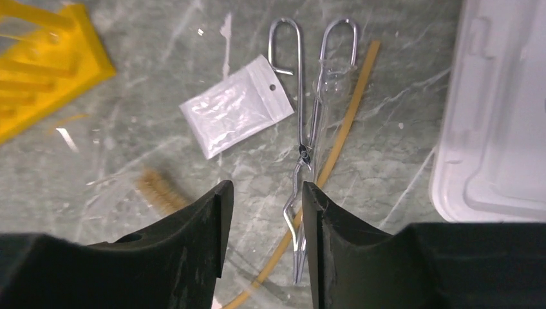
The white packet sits 260 mm from the camera.
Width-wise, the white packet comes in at 57 mm.
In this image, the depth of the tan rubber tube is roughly 243 mm.
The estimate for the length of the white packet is 95 mm.
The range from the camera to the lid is 215 mm.
